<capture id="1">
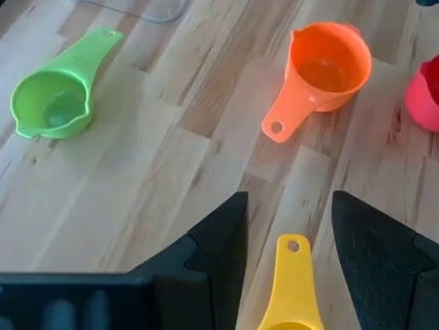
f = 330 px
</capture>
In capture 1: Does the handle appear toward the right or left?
Right
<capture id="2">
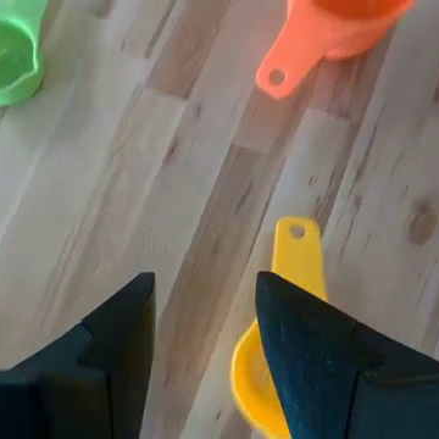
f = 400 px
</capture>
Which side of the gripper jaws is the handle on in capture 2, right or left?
Right
